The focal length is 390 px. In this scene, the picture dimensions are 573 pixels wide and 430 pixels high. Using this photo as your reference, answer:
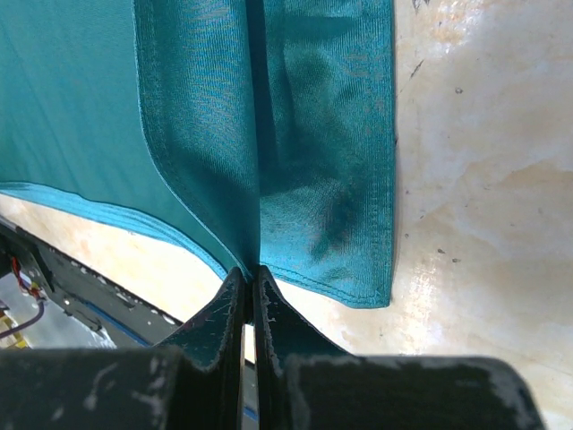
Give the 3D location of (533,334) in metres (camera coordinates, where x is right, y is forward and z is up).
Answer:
(0.085, 0.138, -0.041)

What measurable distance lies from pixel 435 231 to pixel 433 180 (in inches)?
0.78

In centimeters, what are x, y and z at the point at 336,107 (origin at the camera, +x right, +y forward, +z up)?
(1.6, 13.1, 3.6)

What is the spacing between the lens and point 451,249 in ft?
0.455

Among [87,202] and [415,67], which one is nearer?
[415,67]

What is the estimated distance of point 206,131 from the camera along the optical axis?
14.8 centimetres

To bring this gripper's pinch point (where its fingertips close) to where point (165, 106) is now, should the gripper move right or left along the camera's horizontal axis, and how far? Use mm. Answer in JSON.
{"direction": "left", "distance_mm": 35}

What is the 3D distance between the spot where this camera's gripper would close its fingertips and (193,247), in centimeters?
9.3

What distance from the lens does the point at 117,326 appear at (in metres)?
0.390

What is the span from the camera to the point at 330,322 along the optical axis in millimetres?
198

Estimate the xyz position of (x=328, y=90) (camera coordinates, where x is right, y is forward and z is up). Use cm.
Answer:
(1.4, 13.0, 4.1)

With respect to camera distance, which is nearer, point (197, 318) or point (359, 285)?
point (197, 318)

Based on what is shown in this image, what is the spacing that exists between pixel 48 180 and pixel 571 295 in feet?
1.113

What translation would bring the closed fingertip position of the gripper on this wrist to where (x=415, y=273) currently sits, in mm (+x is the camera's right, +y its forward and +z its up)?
(63, 4, -1)

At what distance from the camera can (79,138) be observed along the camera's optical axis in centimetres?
24.3

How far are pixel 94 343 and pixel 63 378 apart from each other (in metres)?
0.521

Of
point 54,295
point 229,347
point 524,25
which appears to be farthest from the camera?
point 54,295

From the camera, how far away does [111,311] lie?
0.389 m

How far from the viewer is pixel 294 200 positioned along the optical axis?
163mm

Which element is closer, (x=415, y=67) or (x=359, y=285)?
(x=415, y=67)

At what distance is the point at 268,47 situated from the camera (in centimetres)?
13.3

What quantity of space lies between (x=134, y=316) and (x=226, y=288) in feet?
0.930

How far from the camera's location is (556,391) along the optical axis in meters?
0.145

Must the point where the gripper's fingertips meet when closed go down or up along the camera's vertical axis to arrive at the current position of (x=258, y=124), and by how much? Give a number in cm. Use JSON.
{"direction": "up", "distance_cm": 5.6}

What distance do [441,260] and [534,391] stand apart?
63 mm

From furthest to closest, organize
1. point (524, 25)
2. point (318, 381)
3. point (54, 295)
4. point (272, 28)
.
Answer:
point (54, 295)
point (272, 28)
point (524, 25)
point (318, 381)

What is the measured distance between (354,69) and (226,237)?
7.2 cm
